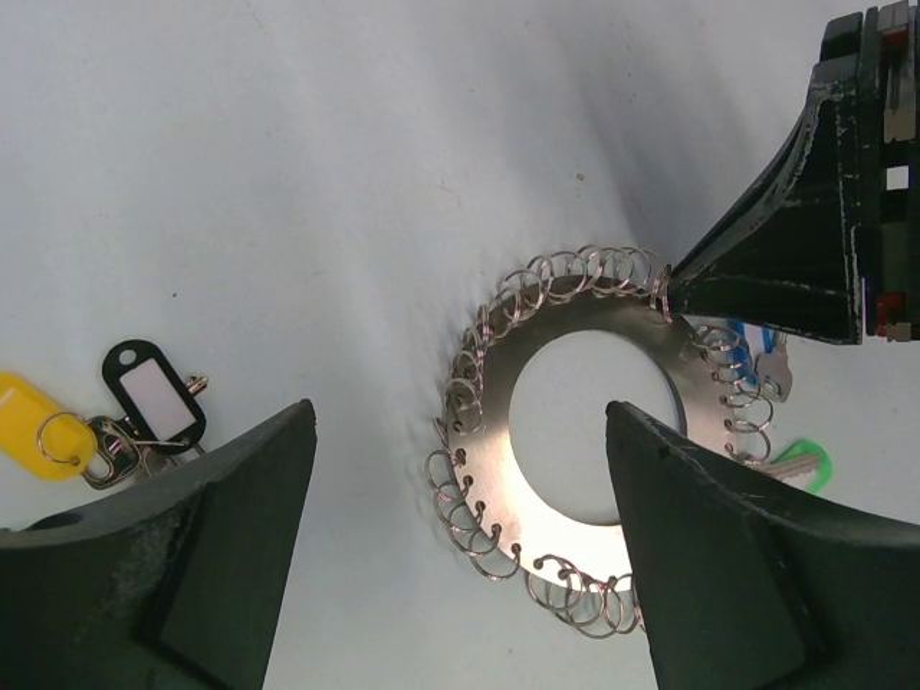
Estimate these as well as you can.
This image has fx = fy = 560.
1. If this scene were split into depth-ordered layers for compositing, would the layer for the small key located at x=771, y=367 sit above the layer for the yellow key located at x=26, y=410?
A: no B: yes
A
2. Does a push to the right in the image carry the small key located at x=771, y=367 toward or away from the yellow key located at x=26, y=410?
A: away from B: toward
A
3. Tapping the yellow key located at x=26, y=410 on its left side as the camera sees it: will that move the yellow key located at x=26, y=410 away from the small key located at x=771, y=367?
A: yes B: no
B
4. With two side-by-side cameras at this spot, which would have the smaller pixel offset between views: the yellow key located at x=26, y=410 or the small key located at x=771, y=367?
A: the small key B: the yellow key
A
